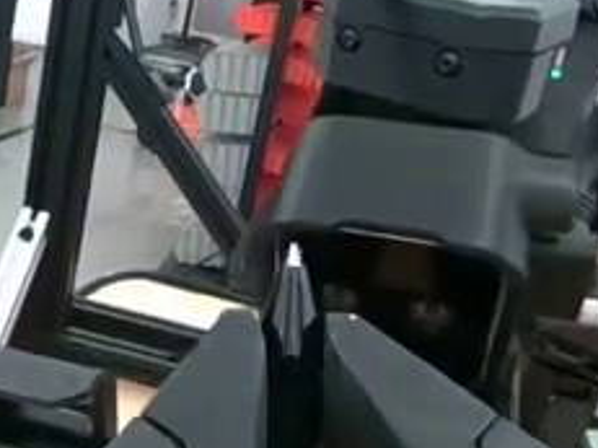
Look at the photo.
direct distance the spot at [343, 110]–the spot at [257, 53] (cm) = 239.0
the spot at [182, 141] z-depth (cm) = 54.2
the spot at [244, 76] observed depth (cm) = 258.8
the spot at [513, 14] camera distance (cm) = 20.4
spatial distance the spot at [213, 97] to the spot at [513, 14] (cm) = 249.2
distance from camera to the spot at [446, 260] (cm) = 15.8
